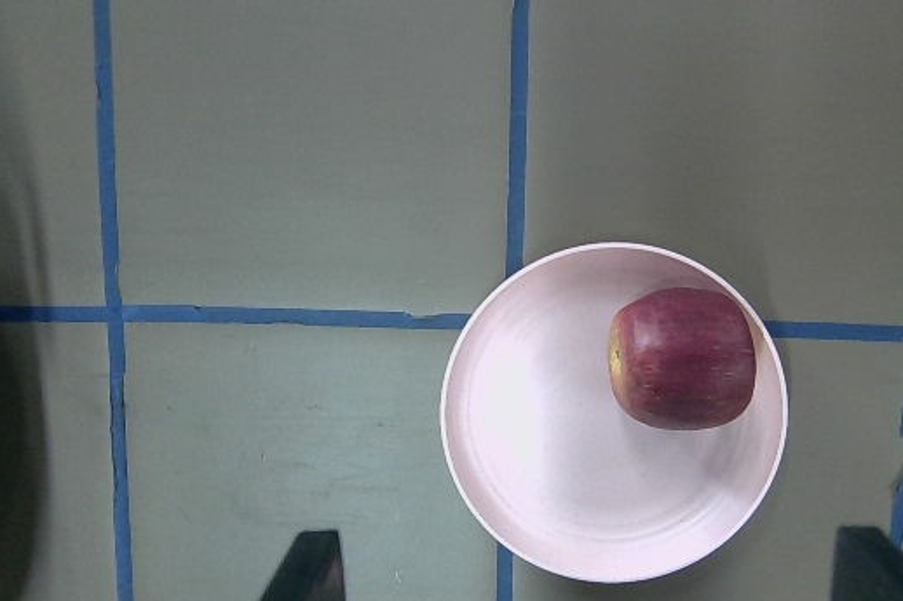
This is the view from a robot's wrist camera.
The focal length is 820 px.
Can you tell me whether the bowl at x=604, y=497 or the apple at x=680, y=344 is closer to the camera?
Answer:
The apple
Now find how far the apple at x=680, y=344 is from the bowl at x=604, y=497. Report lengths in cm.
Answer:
About 13.0cm
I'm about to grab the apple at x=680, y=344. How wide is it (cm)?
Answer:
About 7.5cm
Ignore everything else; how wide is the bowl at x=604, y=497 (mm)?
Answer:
About 197mm
